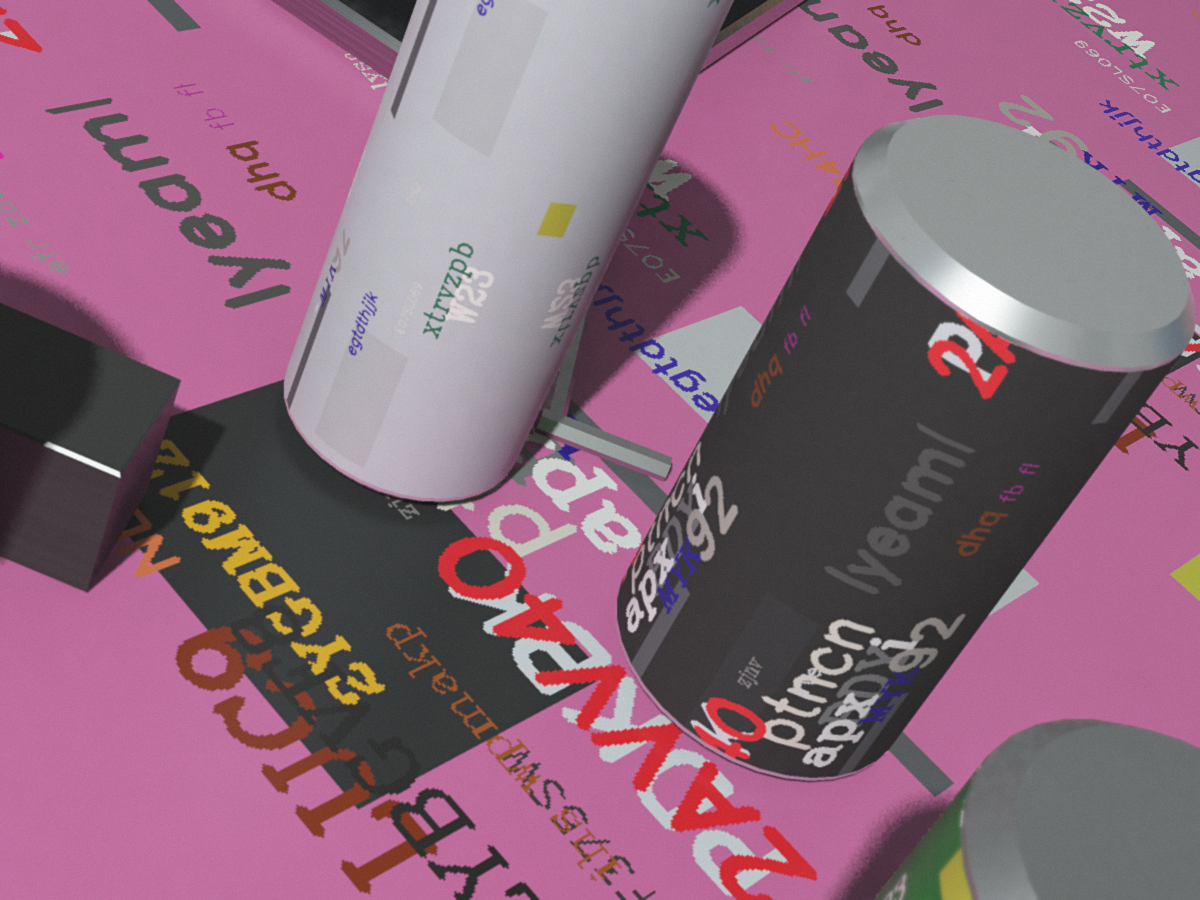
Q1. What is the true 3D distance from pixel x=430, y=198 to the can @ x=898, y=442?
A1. 0.098 meters.

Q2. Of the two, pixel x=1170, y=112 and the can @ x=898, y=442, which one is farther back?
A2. Pixel x=1170, y=112.

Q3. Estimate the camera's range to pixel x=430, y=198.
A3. 0.364 meters.

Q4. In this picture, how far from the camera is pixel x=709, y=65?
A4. 0.598 meters.

